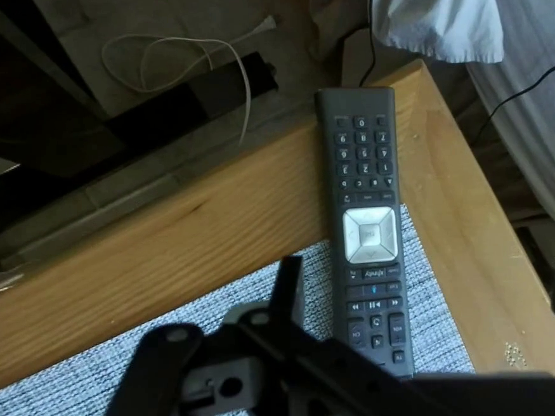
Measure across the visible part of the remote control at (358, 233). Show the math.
Actual size ≈ 4.4 cm
Edges: (332, 235), (401, 230)
Size in pixels = √((401 − 332)² + (235 − 230)²) = 69 px
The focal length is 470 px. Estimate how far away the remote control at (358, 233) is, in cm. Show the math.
Distance = focal length × actual size ÷ size in pixels = 470 × 4.4 ÷ 69 = 30.0 cm
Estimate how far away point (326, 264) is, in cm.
31.1
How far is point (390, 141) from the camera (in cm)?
30.1
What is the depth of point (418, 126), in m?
0.333
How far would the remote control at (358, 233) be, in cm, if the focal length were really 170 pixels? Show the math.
Distance = focal length × actual size ÷ size in pixels = 170 × 4.4 ÷ 69 = 10.8 cm
